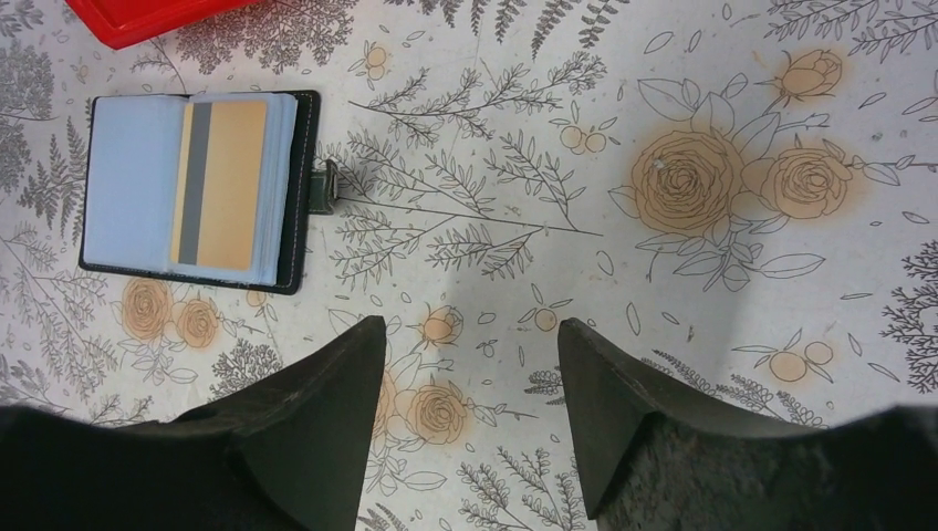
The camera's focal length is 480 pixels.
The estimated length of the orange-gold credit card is 85 mm.
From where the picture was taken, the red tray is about 241 mm away.
